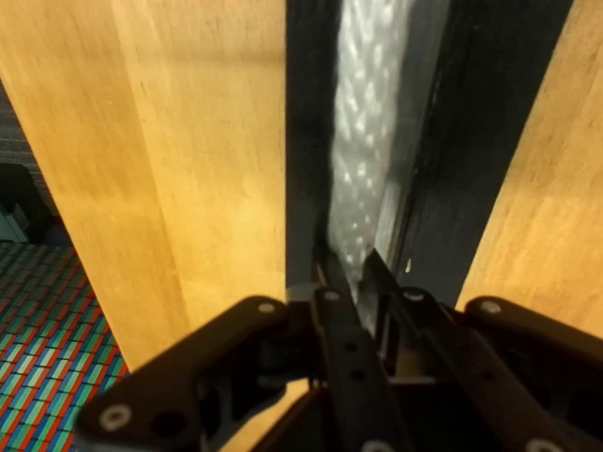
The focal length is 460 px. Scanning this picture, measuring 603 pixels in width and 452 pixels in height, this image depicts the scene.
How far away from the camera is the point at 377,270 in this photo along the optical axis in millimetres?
148

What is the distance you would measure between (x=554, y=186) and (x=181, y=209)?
0.18 meters

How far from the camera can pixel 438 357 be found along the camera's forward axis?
0.10 meters

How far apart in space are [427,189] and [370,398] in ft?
0.30

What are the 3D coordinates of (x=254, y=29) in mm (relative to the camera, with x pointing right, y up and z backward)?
(-19, 78, -183)

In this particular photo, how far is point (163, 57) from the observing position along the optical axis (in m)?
0.20

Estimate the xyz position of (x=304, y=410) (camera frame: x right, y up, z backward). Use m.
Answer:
(0.000, -0.035, -0.088)

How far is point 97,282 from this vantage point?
0.31 meters

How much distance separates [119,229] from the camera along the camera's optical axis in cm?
27.1

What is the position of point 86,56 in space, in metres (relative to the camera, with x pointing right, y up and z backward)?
(-0.096, 0.076, -0.200)

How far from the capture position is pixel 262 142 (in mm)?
218

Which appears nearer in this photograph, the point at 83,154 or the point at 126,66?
the point at 126,66

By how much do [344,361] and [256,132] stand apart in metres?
0.14

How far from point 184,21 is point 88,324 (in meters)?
0.96

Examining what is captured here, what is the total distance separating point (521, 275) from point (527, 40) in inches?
5.92

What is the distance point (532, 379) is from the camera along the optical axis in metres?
0.11

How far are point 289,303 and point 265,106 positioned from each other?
106mm

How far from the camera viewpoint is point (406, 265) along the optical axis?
17.4 cm

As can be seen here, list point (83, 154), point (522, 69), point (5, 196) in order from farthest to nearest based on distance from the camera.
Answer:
point (5, 196), point (83, 154), point (522, 69)

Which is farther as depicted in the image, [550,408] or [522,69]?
[522,69]

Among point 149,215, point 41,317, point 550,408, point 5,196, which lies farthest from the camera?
point 5,196

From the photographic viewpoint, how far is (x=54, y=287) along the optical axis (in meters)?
1.09
